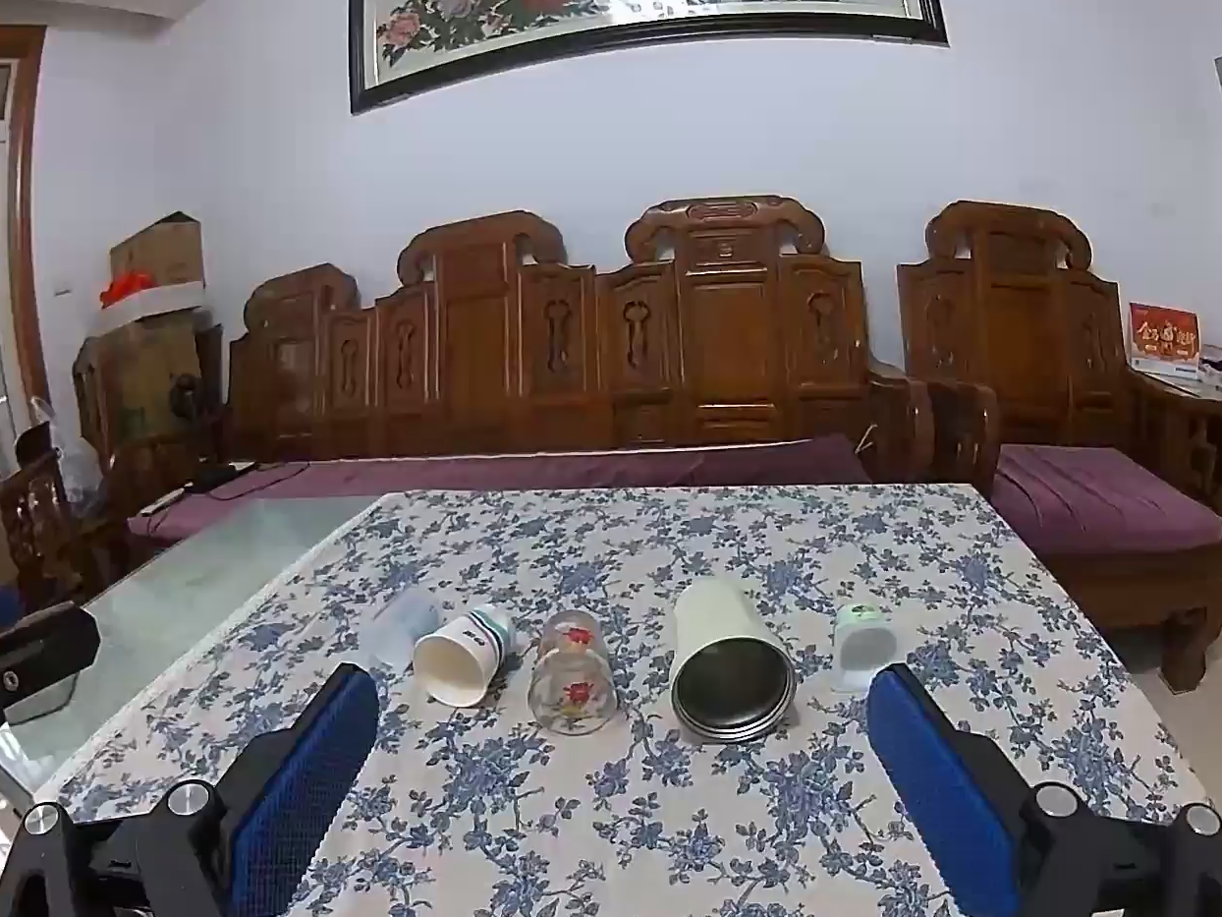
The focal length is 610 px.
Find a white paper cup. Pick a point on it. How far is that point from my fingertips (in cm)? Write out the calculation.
Where the fingertips would meet: at (628, 670), depth: about 12.9 cm
White paper cup: at (459, 659), depth: about 47.3 cm
Forward = object depth - fingertip depth = 47.3 - 12.9 = 34.4 cm
Right of the fingertips: about -13.6 cm
Down from the fingertips: about 9.1 cm
Total distance = sqrt(forward^2 + right^2 + down^2) = sqrt(34.4^2 + (-13.6)^2 + 9.1^2) = 38.1 cm
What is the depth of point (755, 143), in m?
1.383
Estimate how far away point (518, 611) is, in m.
0.632
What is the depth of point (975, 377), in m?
1.364
